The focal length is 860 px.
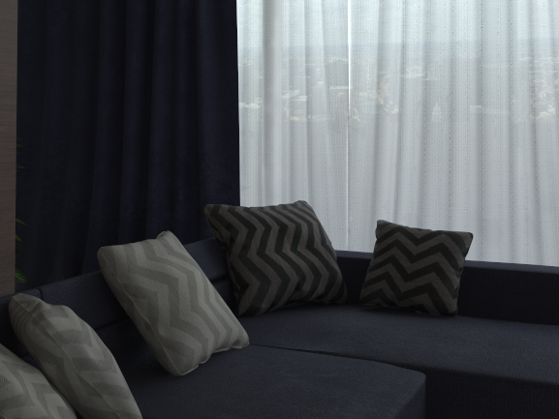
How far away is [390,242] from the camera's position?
12.2 feet

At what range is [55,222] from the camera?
16.8 ft

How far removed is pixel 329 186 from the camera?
4.57 metres

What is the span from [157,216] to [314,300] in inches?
56.1

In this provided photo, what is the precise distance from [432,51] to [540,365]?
72.9 inches

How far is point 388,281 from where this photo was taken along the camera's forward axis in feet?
11.9

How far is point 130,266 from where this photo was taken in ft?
8.81

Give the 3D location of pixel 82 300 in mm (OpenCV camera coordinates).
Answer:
(-602, 279, 2624)

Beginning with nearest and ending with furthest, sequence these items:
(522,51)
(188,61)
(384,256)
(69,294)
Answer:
(69,294) → (384,256) → (522,51) → (188,61)

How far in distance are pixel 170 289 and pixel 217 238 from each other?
891 mm

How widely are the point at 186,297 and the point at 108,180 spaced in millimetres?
2363

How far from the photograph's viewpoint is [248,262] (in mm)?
3524

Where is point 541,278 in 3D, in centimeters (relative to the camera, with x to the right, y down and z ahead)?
(103, 26, 359)

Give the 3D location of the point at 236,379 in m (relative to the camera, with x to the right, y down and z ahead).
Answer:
(-0.13, 0.50, 2.62)

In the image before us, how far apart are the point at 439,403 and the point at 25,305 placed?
141 centimetres

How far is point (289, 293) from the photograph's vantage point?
3.57m

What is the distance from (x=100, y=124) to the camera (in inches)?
192

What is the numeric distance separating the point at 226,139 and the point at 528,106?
156 centimetres

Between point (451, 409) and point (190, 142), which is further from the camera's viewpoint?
point (190, 142)

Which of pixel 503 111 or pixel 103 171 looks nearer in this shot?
pixel 503 111

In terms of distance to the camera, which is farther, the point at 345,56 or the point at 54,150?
the point at 54,150

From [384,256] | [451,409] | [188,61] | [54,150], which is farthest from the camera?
[54,150]

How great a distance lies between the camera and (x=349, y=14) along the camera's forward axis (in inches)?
174
